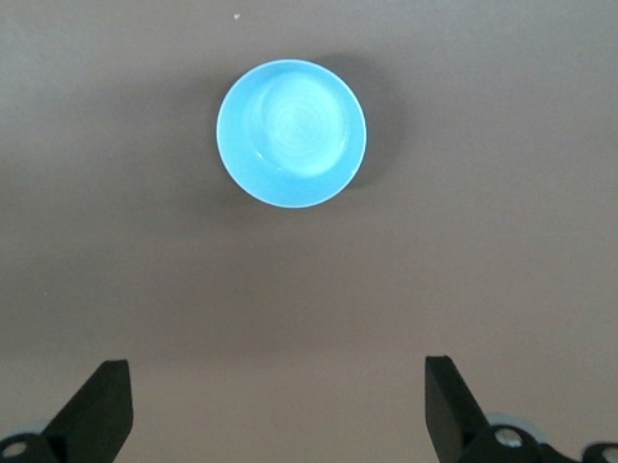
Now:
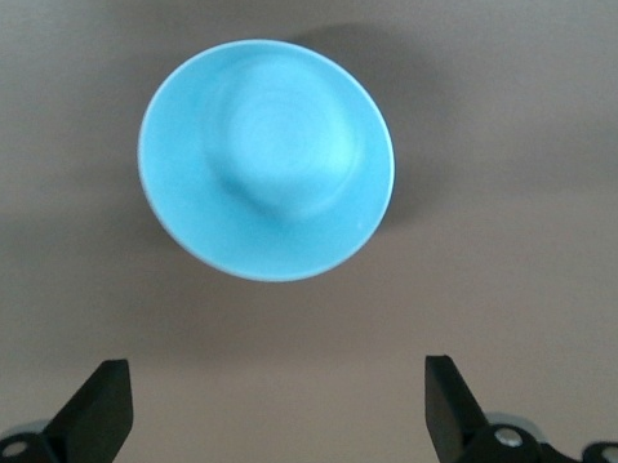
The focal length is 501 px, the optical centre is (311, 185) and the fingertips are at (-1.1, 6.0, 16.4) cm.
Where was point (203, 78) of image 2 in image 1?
[252, 86]
